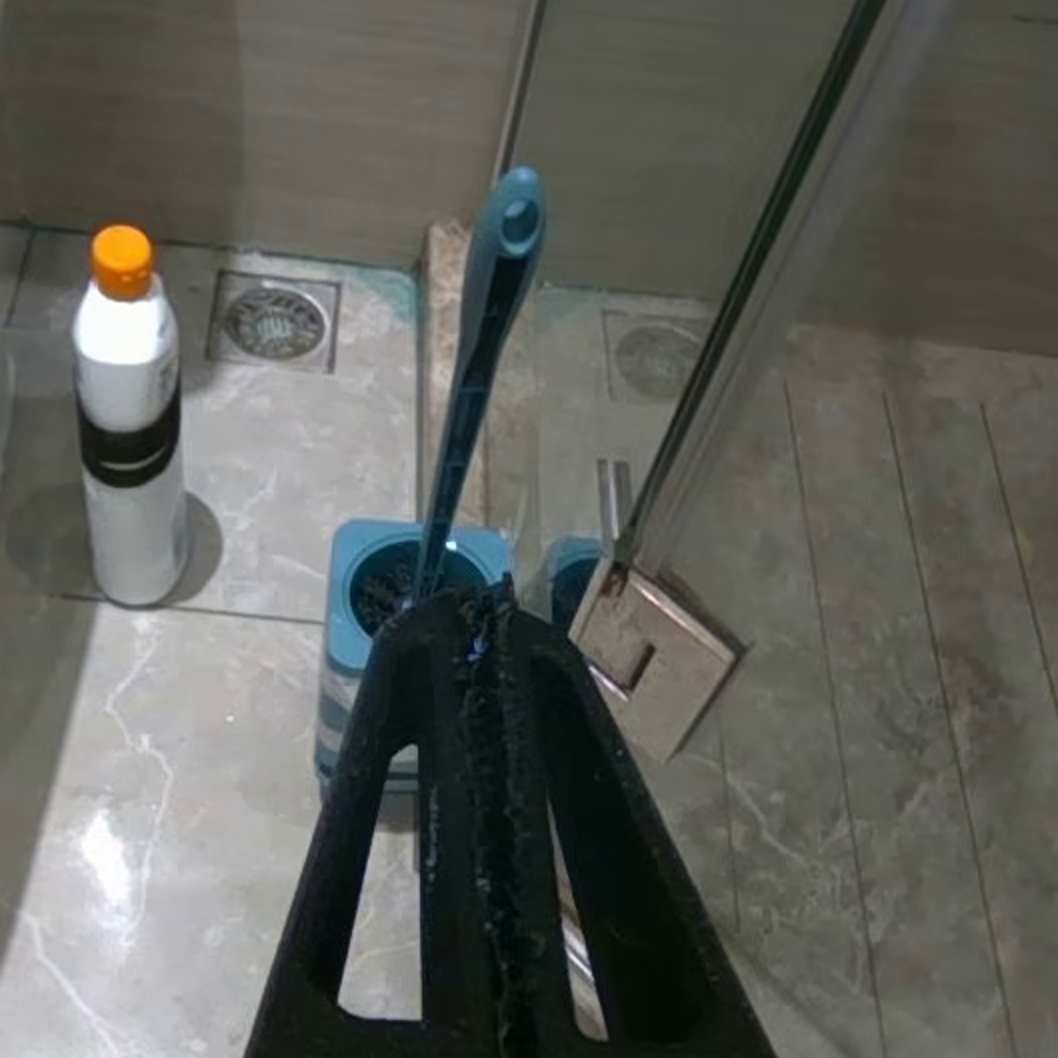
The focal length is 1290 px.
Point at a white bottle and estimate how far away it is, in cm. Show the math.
Location: (121, 329)
Endpoints: (80, 418), (178, 413)
Span in pixels = sqrt((178 - 80)^2 + (418 - 413)^2) = 98 px
True span: about 5.8 cm
Distance from the camera = focal length * true span / span in pixels = 1290 * 5.8 / 98 = 76.3 cm
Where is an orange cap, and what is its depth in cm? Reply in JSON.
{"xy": [121, 249], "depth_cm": 70.4}
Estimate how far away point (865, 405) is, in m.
0.43
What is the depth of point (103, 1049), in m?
0.76
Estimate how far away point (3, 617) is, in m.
0.91
